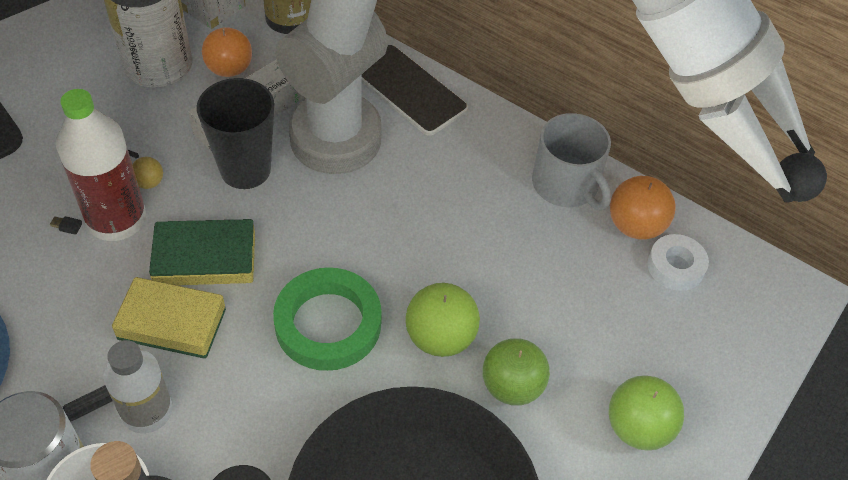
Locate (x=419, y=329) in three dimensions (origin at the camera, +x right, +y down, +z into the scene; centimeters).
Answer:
(-0.5, 9.2, 102.3)

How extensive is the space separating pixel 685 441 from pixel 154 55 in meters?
0.767

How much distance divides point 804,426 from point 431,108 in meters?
1.072

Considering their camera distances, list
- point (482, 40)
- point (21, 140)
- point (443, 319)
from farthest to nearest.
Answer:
point (482, 40) > point (21, 140) > point (443, 319)

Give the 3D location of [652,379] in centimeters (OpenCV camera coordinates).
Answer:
(22.7, 13.9, 99.2)

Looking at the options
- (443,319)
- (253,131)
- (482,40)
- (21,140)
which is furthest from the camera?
(482,40)

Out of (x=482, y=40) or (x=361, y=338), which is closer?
(x=361, y=338)

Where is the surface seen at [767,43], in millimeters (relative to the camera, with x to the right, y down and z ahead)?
(248, -142, 722)

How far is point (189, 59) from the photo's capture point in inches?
50.48

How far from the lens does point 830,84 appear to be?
124.1 cm

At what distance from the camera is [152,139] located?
1227 millimetres

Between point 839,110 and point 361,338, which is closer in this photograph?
point 361,338

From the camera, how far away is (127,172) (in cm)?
107.6

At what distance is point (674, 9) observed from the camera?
70.5 centimetres

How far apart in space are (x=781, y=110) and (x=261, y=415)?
0.576 metres

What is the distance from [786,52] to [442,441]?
66.3 cm

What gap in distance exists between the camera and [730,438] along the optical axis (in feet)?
3.368

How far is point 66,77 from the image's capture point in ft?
4.205

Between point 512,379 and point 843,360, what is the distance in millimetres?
1231

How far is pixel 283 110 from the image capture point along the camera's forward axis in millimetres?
1262

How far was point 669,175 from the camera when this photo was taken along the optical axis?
152.1 cm

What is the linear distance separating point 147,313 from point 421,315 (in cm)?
29.0
